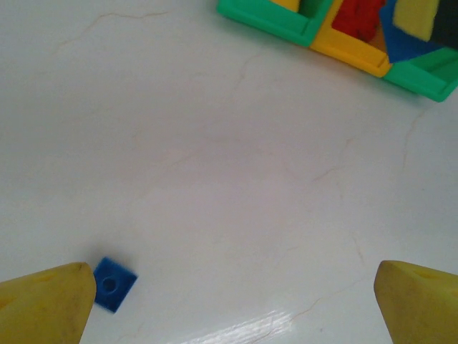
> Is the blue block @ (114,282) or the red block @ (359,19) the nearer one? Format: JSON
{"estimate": "blue block"}
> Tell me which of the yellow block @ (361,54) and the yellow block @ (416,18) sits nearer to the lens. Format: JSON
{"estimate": "yellow block @ (416,18)"}
